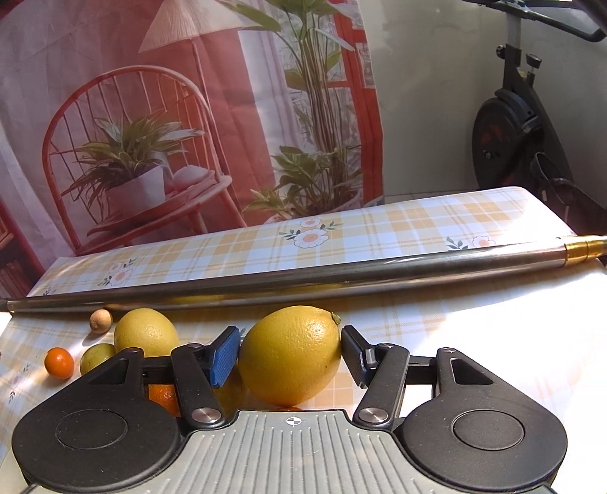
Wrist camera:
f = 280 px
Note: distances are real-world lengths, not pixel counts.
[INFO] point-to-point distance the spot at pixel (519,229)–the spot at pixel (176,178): 64.2 centimetres.
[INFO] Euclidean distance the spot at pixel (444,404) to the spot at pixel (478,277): 18.2 centimetres.
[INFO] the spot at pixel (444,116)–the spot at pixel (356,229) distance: 107.5 centimetres.
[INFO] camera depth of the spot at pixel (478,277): 19.5 centimetres.
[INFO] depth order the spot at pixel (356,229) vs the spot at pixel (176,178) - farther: The spot at pixel (176,178).
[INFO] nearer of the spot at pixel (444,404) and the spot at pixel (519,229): The spot at pixel (444,404).
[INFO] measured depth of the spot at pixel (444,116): 97.0 centimetres.
